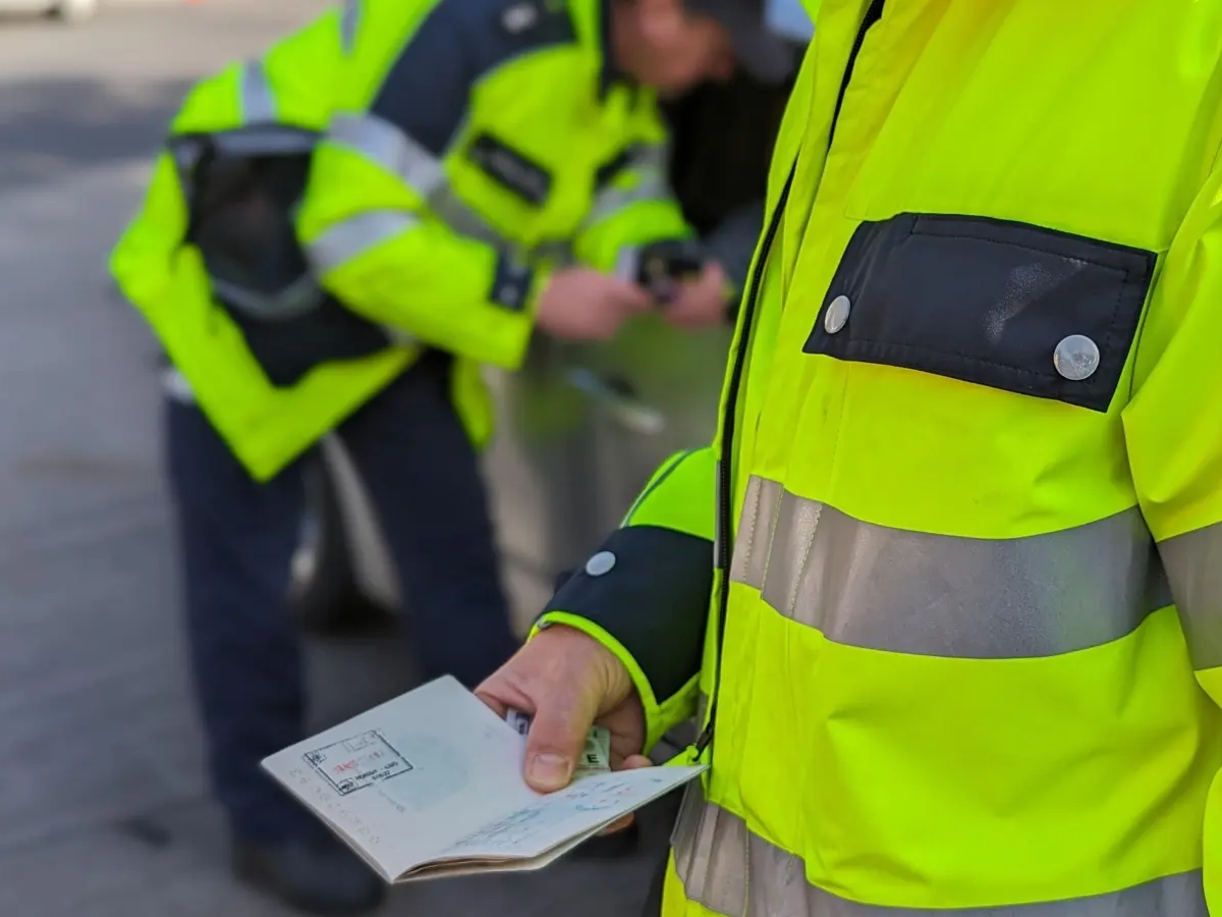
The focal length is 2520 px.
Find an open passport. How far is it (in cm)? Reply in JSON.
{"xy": [454, 789], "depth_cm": 100.6}
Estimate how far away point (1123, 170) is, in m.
0.794
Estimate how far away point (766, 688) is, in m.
0.919
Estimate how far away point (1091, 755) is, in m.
0.840
